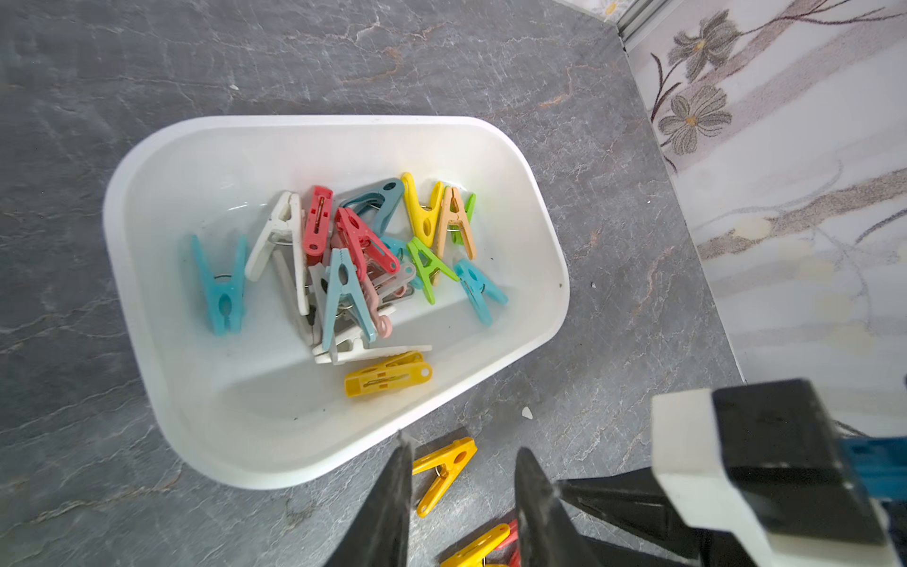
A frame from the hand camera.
Prompt: Tell me whether the blue clothespin at pixel (222, 292) is above or below the gripper axis in the wrist view, and how far. Use mm.
Response: up 3 mm

Prompt: Compute the distance between the fingertips and the yellow clothespin at pixel (455, 455). Use mm.
Response: 144 mm

Prompt: How much more must the gripper move forward for its fingers to be level with the teal clothespin at pixel (480, 286)? Use mm.
Response: 173 mm

Prompt: To grab the teal clothespin at pixel (480, 286), do I steer left or right?
Response: right

Prompt: left shift needed to align gripper with the blue clothespin at pixel (222, 292)? (Y/N)
Response: Y

